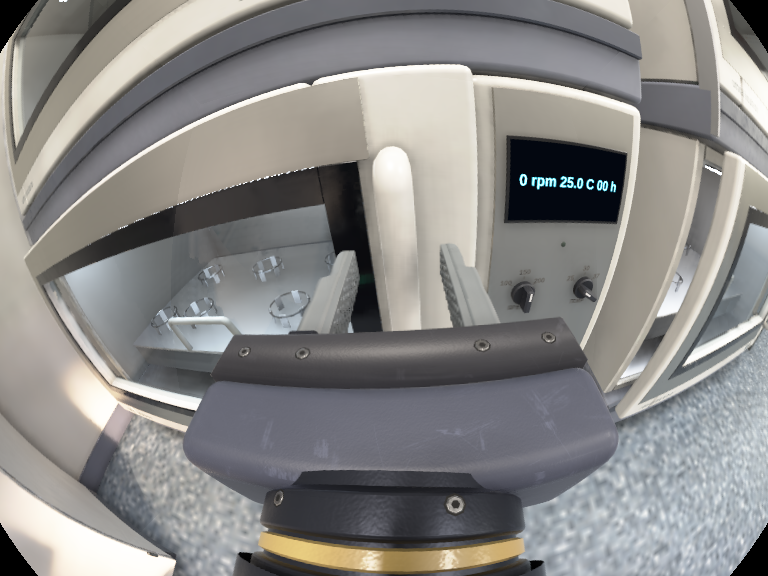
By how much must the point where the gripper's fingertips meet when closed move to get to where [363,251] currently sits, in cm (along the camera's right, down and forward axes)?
(-2.4, -1.2, 4.2)

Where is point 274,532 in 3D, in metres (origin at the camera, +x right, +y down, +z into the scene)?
(-0.021, 0.047, 0.034)

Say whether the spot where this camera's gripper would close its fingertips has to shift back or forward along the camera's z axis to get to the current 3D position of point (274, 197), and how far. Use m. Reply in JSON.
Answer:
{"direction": "forward", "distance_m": 0.019}

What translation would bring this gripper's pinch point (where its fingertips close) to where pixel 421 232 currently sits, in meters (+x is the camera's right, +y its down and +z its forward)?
(0.019, -0.025, 0.034)

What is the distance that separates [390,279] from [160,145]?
22.7cm

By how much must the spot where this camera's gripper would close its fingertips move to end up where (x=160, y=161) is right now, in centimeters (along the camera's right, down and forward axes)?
(-20.3, -9.4, -0.2)

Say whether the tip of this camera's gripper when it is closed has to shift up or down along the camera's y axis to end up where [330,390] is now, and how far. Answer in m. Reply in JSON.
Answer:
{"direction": "down", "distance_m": 0.041}

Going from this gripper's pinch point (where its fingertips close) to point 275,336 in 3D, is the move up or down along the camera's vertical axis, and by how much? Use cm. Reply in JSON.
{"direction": "down", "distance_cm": 3.2}

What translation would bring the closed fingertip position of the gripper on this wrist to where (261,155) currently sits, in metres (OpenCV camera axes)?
(-0.097, -0.079, 0.002)

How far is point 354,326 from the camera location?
24.8 cm

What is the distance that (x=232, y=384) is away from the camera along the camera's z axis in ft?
0.214

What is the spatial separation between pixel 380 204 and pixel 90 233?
381mm

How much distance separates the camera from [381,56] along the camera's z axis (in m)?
0.162

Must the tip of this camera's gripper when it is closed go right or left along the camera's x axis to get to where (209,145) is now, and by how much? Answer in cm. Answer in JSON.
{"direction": "left", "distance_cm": 14.2}

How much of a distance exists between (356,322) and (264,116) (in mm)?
187

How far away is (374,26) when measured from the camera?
146mm

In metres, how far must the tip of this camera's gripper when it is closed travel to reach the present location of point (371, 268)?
0.053

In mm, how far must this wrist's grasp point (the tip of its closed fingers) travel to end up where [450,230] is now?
59

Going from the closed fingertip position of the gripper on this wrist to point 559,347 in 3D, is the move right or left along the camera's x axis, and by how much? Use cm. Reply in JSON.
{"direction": "right", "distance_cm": 4.0}

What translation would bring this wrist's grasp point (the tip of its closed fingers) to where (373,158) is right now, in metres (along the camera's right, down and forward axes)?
(-0.016, -0.071, 0.005)
